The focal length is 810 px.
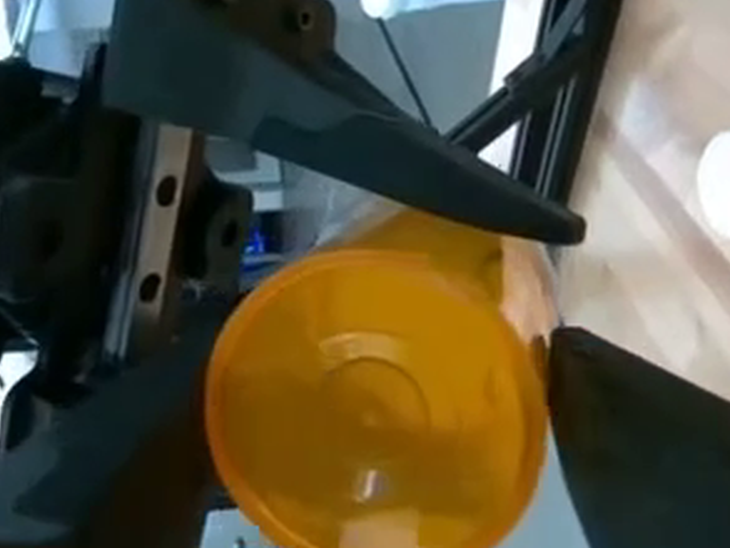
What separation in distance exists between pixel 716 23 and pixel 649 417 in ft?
1.42

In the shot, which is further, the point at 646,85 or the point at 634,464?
the point at 646,85

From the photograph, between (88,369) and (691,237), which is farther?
(691,237)

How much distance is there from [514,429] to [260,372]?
3.0 centimetres

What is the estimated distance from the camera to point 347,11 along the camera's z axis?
4.61 m

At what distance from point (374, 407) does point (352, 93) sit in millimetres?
65

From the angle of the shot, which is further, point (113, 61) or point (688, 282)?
point (688, 282)

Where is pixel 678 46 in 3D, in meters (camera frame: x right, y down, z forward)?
(0.186, -0.137, 0.486)

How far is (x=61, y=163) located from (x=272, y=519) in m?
0.09

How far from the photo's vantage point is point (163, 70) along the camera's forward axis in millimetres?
132

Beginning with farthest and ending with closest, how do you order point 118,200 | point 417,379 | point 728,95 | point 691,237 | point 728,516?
1. point 691,237
2. point 728,95
3. point 118,200
4. point 417,379
5. point 728,516

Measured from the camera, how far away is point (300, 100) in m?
0.13

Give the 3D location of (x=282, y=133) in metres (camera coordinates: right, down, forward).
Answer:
(-0.014, -0.024, 0.133)

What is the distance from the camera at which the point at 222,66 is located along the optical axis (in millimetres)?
133

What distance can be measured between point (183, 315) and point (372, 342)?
9.1 centimetres

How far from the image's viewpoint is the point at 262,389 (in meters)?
0.10

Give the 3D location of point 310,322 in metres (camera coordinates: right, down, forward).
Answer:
(-0.007, 0.006, 0.094)

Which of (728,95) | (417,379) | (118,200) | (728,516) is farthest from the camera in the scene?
(728,95)

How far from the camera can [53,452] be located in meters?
0.07

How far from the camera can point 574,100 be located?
0.59 m

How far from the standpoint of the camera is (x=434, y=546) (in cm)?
9.7

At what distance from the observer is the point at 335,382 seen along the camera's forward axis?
3.74 inches

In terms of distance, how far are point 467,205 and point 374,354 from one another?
4.0 centimetres
